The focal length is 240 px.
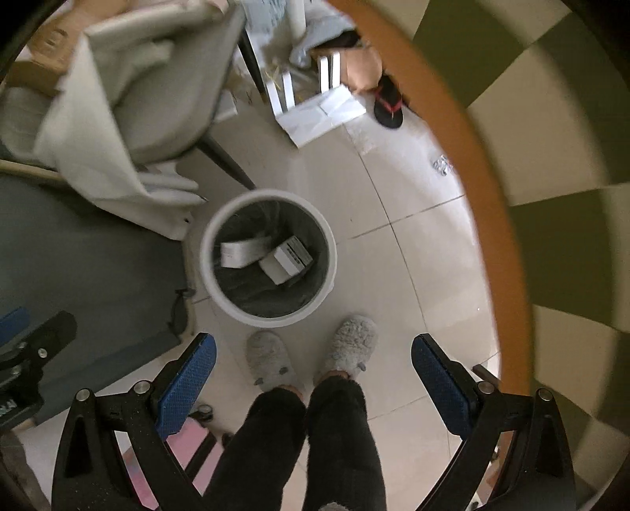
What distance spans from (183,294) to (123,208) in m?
0.353

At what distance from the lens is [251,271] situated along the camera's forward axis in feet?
1.802

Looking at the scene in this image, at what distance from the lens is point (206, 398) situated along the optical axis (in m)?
0.711

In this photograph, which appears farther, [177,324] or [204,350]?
[177,324]

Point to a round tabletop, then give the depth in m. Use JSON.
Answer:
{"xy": [484, 197], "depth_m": 0.134}

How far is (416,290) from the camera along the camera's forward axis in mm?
676

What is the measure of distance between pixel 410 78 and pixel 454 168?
0.267 ft

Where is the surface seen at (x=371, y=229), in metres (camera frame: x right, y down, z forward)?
(0.168, -0.106, 0.675)

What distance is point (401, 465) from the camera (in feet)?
2.269

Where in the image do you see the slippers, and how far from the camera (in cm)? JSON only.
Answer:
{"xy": [351, 346], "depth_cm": 65.7}

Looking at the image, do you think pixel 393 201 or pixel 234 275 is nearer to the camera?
pixel 234 275

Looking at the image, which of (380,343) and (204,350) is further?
(380,343)

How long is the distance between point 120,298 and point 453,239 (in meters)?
0.912

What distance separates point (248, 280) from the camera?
21.02 inches

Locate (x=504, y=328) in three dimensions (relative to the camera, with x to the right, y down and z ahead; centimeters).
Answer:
(15.9, 5.2, 15.0)

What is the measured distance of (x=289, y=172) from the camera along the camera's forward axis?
26.61 inches

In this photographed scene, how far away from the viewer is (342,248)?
2.230 feet

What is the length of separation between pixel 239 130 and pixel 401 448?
127.4 cm

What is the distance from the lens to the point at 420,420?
0.684 m
